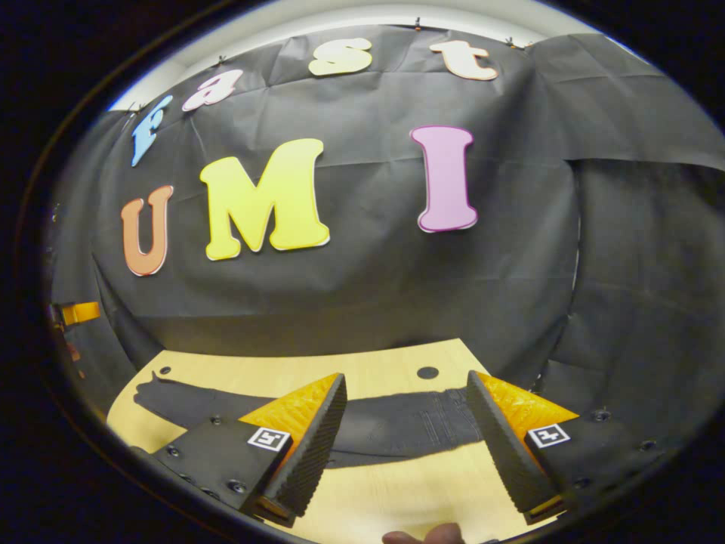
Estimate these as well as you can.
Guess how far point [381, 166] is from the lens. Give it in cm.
About 53.4 centimetres.

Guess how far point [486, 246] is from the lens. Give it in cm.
About 57.3 centimetres.

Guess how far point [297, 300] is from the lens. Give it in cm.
About 60.6 centimetres.

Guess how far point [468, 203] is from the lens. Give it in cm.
About 54.5 centimetres.

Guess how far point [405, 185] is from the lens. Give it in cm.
About 53.7 centimetres.

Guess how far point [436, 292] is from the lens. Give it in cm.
About 61.1 centimetres.

